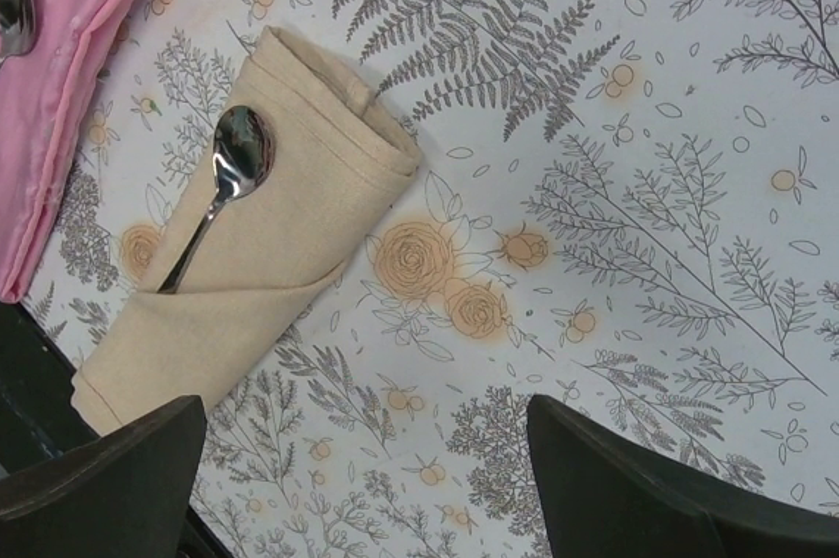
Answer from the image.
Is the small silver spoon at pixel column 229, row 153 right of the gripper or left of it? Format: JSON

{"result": "left"}

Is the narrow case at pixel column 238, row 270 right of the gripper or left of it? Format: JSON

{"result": "left"}

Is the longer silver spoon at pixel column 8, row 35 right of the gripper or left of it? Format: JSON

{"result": "left"}

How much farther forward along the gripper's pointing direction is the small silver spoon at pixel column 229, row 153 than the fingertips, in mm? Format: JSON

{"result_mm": 171}

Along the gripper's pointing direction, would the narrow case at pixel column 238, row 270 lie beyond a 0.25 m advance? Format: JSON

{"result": false}

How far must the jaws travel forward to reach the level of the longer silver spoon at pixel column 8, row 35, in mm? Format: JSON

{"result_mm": 270}

